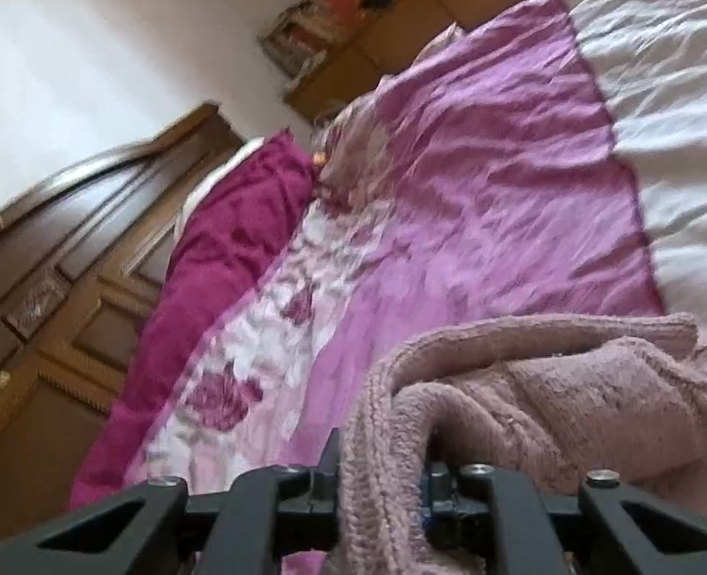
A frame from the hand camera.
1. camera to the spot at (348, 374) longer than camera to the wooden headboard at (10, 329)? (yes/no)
No.
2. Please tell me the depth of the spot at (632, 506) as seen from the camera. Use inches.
The depth is 3.1 inches.
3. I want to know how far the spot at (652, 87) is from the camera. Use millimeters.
The depth is 504 millimeters.
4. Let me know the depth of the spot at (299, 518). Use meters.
It's roughly 0.094 meters from the lens.
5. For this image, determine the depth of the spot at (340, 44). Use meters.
2.246 meters.
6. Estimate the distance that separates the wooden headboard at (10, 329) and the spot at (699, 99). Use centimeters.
My estimate is 133.5 centimeters.
